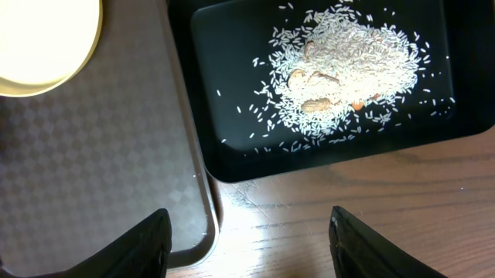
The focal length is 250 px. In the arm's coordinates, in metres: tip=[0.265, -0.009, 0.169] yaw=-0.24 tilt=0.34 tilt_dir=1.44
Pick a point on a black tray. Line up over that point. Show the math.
Black tray: at (222, 29)
Spot straight below the gripper: (252, 154)
Offset right in the picture ≈ -0.032 m
Offset up in the picture ≈ 0.130 m
Picture right, in the arm's axes = (cos(yaw), sin(yaw)) = (cos(-0.24), sin(-0.24)) = (0.971, -0.238)
Picture up, in the arm's axes = (-sin(yaw), cos(yaw)) = (0.238, 0.971)
Move = offset right × picture right + offset up × picture up = -0.032 × (0.971, -0.238) + 0.130 × (0.238, 0.971) = (0.000, 0.134) m
New position = tip + move = (0.265, -0.009) + (0.000, 0.134) = (0.265, 0.125) m
Length of the move = √(0.000² + 0.134²) = 0.134 m
Lined up to begin with (within 0.02 m)? 0.134 ≥ 0.02, so no
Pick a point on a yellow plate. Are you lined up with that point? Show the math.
Yellow plate: at (50, 28)
Spot straight below the gripper: (252, 154)
Offset right in the picture ≈ -0.214 m
Offset up in the picture ≈ 0.135 m
Picture right, in the arm's axes = (cos(yaw), sin(yaw)) = (cos(-0.24), sin(-0.24)) = (0.971, -0.238)
Picture up, in the arm's axes = (-sin(yaw), cos(yaw)) = (0.238, 0.971)
Move = offset right × picture right + offset up × picture up = -0.214 × (0.971, -0.238) + 0.135 × (0.238, 0.971) = (-0.176, 0.182) m
New position = tip + move = (0.265, -0.009) + (-0.176, 0.182) = (0.089, 0.173) m
Length of the move = √((-0.176)² + 0.182²) = 0.253 m
Lined up (within 0.02 m)? 0.253 ≥ 0.02, so no
